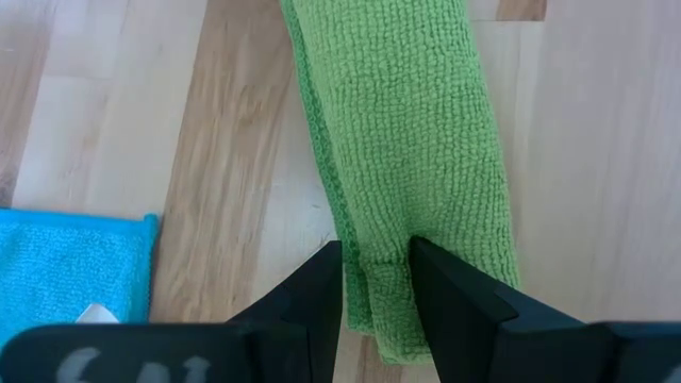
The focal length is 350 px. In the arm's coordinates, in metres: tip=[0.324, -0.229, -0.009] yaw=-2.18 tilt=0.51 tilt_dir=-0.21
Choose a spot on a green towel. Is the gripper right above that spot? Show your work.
Green towel: at (394, 90)
Going straight down, the gripper lands at: (375, 254)
Offset right in the image ≈ 0.008 m
Offset up in the image ≈ 0.050 m
Image right, in the arm's axes = (cos(yaw), sin(yaw)) = (cos(-2.18), sin(-2.18)) = (-0.572, -0.820)
Image up, in the arm's axes = (-sin(yaw), cos(yaw)) = (0.820, -0.572)
Move = offset right × image right + offset up × image up = 0.008 × (-0.572, -0.820) + 0.050 × (0.820, -0.572) = (0.036, -0.035) m
Goal = tip + move = (0.324, -0.229) + (0.036, -0.035) = (0.360, -0.264) m
Length of the move = √(0.036² + (-0.035)²) = 0.050 m
Lined up (within 0.02 m)? 0.050 ≥ 0.02, so no
